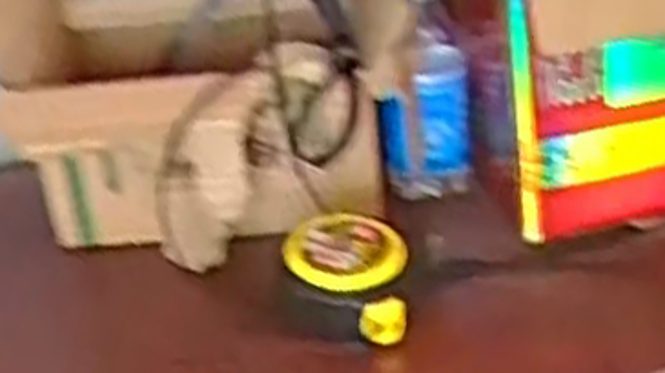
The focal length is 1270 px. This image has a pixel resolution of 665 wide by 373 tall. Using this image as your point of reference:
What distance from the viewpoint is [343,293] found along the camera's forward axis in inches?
29.35

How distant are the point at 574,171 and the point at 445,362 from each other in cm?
17.2

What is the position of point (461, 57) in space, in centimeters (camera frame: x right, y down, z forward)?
(9.1, -9.1, 89.4)

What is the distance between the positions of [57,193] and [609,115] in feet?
1.233

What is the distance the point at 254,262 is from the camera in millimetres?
877

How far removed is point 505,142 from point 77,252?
0.310 meters

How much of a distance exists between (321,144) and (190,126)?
107 mm

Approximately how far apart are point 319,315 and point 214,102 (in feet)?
0.520

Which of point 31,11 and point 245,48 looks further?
point 31,11

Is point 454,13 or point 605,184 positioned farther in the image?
point 454,13

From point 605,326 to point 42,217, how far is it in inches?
16.03

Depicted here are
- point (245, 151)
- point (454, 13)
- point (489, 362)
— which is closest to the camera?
point (489, 362)

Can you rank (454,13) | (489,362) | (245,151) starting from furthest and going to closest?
(454,13)
(245,151)
(489,362)

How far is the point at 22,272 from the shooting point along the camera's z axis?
898 millimetres

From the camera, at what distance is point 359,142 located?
86.7 centimetres

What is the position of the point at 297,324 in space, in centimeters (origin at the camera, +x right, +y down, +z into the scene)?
(-2.0, 8.2, 75.4)

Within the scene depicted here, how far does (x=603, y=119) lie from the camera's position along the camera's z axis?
797 millimetres

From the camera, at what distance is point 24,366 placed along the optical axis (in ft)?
2.801

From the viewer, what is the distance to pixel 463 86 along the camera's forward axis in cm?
89.2

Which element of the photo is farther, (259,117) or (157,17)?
(157,17)

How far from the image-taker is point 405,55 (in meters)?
0.861

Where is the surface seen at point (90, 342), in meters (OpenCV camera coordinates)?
(-0.160, 0.104, 0.857)

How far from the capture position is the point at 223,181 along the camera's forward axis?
83.7cm
